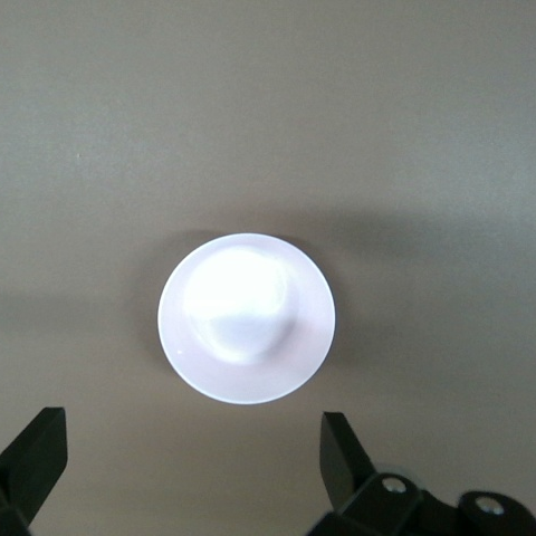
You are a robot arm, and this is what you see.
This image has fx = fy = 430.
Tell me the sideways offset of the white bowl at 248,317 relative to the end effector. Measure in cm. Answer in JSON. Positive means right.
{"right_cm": 3.1}
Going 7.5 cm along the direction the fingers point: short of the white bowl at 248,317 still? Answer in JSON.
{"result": true}
